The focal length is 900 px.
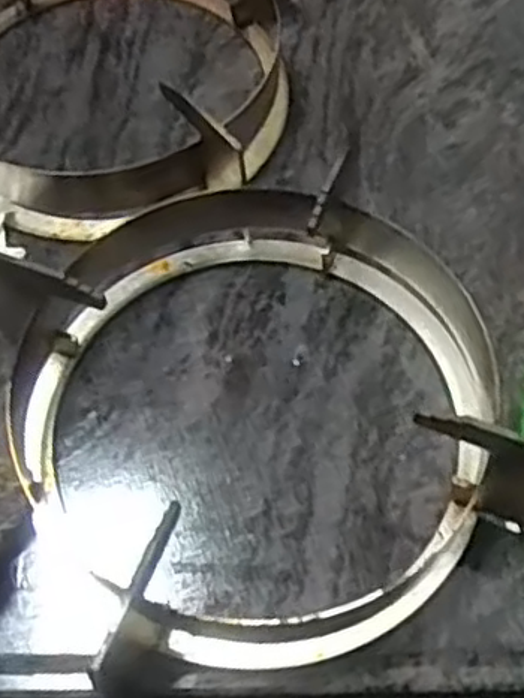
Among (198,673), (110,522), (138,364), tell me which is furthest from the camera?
(138,364)

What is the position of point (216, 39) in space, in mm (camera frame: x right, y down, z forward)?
(-27, -184, 526)

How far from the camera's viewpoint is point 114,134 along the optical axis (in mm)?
493

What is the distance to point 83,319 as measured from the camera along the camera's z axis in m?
0.421

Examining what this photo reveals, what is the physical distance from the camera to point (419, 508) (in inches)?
15.26

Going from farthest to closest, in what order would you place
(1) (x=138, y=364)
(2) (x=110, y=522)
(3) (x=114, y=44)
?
(3) (x=114, y=44), (1) (x=138, y=364), (2) (x=110, y=522)

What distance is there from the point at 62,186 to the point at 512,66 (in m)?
0.268

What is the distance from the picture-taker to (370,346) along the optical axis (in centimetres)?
42.3

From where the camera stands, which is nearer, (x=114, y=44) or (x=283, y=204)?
(x=283, y=204)

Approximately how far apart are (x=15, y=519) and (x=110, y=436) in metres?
0.055

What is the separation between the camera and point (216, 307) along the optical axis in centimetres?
43.6

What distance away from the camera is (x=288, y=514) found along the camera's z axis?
387 mm

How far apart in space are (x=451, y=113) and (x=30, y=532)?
30.9 centimetres

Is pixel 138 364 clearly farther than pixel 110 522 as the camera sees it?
Yes

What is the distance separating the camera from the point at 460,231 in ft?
1.499

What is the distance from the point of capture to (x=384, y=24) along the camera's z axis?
1.734ft

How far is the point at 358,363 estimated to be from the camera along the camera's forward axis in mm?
419

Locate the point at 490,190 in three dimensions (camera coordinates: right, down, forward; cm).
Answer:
(11.9, -8.2, 46.7)

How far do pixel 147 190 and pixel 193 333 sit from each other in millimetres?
72

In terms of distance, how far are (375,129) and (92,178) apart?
0.542 feet

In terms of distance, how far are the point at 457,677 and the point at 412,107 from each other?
11.69 inches

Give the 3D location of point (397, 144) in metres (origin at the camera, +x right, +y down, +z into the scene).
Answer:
(0.074, -0.111, 0.485)
